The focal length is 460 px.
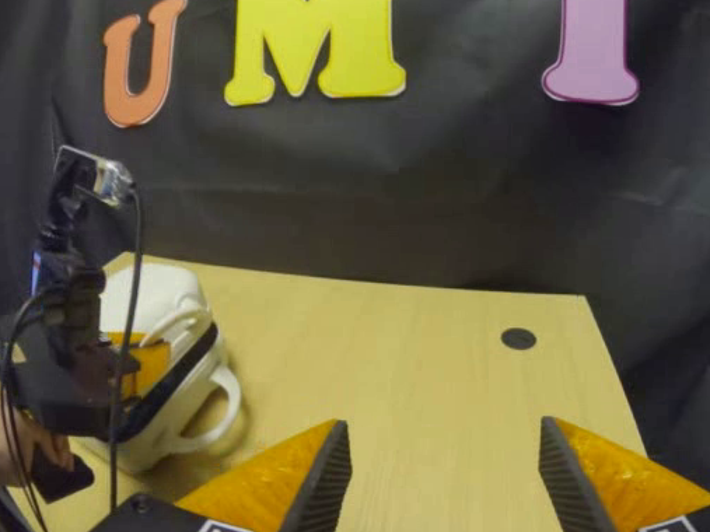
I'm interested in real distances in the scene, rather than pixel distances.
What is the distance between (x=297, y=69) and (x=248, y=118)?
0.478 ft

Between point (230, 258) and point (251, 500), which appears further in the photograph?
point (230, 258)

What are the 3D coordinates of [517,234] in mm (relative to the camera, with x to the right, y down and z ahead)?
(297, -69, 805)

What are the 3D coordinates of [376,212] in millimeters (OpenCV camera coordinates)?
(39, -116, 860)

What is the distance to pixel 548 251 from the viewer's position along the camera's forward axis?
80.1 cm

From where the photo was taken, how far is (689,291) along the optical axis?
751mm

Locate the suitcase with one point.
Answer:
(163, 361)

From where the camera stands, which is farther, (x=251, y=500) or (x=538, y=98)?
(x=538, y=98)

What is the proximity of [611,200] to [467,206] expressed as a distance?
0.877ft

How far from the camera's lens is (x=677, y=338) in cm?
80.0

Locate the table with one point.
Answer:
(418, 361)

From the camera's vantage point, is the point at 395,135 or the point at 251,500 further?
the point at 395,135

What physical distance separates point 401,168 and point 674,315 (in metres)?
0.656

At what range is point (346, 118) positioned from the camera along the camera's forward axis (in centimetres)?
79.6

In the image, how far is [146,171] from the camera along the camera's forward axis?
3.156 feet

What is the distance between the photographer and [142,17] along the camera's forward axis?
2.655 ft

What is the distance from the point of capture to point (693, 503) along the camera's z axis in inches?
2.99

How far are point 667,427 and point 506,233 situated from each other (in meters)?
0.748

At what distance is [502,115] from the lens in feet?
2.359
